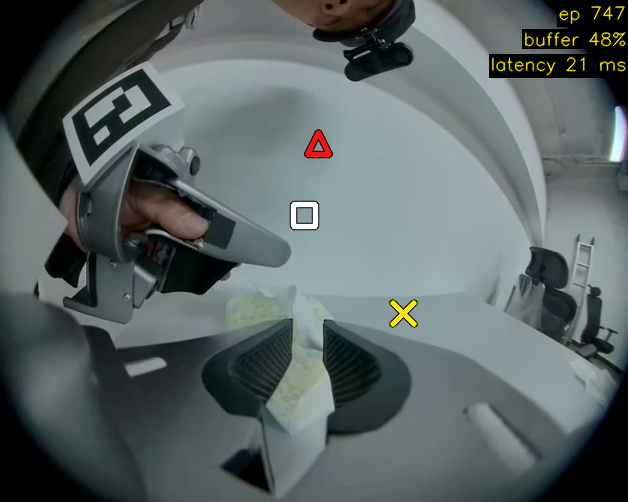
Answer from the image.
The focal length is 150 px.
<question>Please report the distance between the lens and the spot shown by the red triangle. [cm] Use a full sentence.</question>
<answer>The camera sees the spot shown by the red triangle at a depth of 27.9 cm.</answer>
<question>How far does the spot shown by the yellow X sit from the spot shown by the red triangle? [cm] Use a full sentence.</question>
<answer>In the real scene, the spot shown by the red triangle and the spot shown by the yellow X are separated by 43.9 cm, point to point.</answer>
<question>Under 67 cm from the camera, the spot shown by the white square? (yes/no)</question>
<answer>Yes</answer>
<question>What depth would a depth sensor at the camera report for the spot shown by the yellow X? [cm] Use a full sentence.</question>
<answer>The scene depth at the spot shown by the yellow X is 31.3 cm.</answer>
